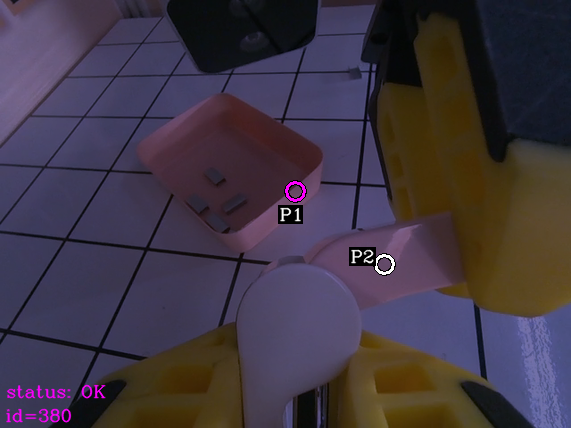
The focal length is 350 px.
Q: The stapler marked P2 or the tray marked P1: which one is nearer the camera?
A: stapler
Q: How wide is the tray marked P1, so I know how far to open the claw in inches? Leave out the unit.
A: 5.1
